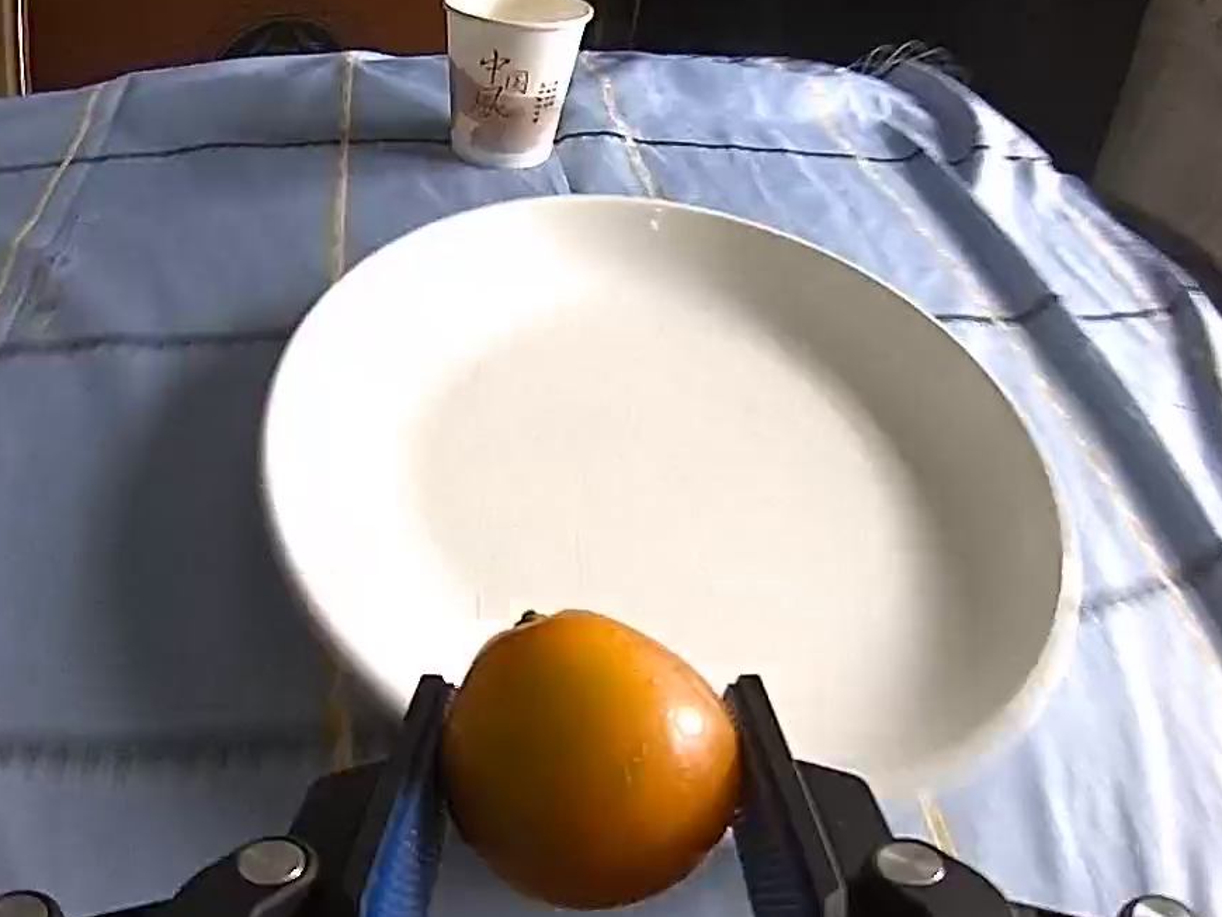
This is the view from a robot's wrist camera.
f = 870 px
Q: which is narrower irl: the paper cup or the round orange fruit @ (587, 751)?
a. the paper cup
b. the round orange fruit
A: b
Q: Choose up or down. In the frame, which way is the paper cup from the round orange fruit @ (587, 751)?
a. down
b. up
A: b
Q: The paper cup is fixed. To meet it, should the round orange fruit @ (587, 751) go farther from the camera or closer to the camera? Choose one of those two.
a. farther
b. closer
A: a
